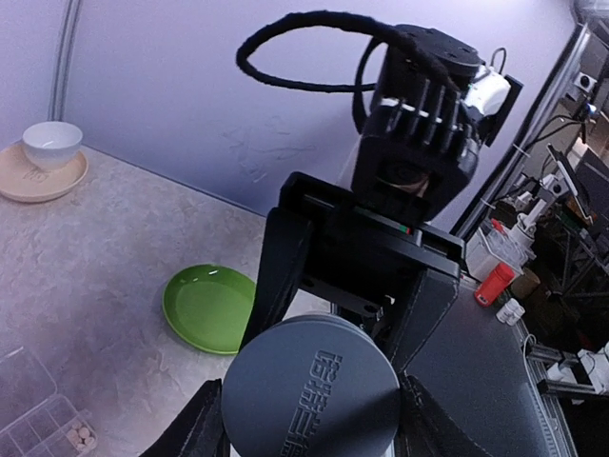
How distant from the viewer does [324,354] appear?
8.6 centimetres

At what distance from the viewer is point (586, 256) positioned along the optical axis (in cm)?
279.2

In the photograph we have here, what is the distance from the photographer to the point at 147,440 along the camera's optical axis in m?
0.266

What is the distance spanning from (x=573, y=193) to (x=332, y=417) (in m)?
0.716

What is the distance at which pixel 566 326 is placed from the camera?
7.903ft

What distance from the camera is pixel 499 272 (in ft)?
2.333

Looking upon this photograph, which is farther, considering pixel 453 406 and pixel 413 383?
pixel 453 406

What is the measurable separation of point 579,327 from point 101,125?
12.516ft

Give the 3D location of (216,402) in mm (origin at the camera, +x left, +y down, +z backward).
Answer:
(25, 48, -82)

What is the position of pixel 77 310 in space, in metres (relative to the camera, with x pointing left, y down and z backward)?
(0.281, 0.100, -0.340)

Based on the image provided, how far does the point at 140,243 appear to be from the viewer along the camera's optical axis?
1.566 ft

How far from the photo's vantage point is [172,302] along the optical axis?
0.409 meters

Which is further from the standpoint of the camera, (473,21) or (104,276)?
(473,21)

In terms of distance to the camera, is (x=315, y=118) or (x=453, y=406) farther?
(x=315, y=118)

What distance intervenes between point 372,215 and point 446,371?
47.8 centimetres

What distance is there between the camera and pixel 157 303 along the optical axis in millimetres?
408

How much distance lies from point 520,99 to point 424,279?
25.95 inches

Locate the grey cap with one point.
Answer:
(309,390)
